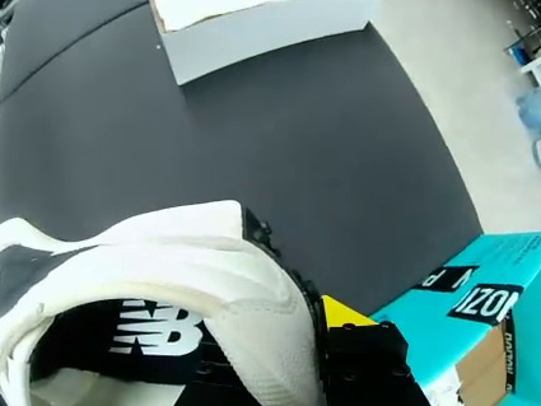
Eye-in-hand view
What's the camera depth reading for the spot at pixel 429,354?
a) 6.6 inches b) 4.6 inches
a)
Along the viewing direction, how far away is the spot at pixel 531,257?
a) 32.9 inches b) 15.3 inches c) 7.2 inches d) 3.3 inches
c)
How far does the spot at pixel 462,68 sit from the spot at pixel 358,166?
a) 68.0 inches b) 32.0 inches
a)
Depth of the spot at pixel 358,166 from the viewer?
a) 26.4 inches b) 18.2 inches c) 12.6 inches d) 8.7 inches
c)
